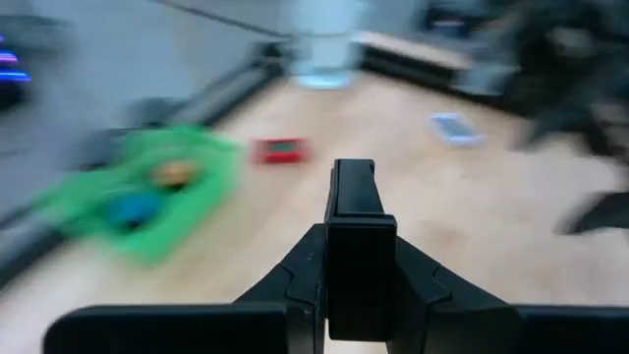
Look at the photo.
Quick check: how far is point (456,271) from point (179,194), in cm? Roughly 30.7cm in a straight line.
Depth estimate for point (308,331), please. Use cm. About 4.9cm from the camera.
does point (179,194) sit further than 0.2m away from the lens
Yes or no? yes
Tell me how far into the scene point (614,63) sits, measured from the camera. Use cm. About 19.4cm.
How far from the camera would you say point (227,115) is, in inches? 18.2in or so.
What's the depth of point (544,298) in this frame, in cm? It's 29.9cm away.
